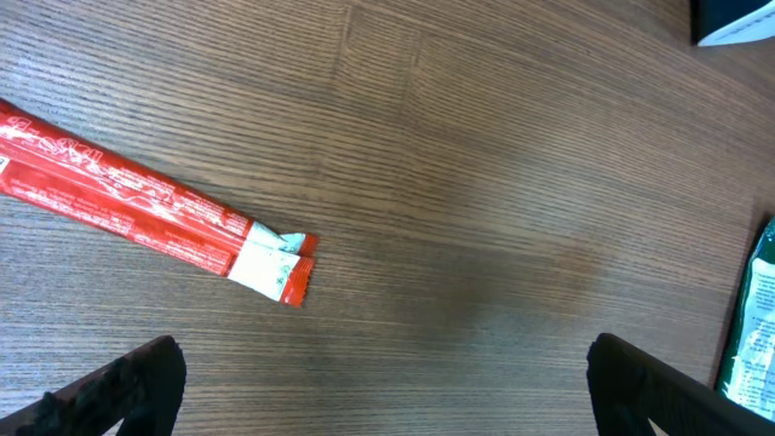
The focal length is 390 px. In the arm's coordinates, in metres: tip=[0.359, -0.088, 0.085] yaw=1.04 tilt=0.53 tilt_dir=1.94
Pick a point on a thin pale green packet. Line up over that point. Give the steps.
Thin pale green packet: at (746, 373)
Going straight down, the gripper lands at: (316, 279)
Error right in the image: about 0.336 m
Error up in the image: about -0.096 m
Image right, in the arm's axes = (cos(yaw), sin(yaw)) = (cos(1.04), sin(1.04)) = (0.506, 0.862)
Image up, in the arm's axes = (-sin(yaw), cos(yaw)) = (-0.862, 0.506)
Move = error right * image right + error up * image up = 0.336 * (0.506, 0.862) + (-0.096) * (-0.862, 0.506) = (0.253, 0.241) m
Target = tip + move = (0.359, -0.088) + (0.253, 0.241) = (0.612, 0.153) m
Length of the move = sqrt(0.253^2 + 0.241^2) = 0.349 m
Lined up before the move (within 0.02 m)? 0.349 >= 0.02, so no
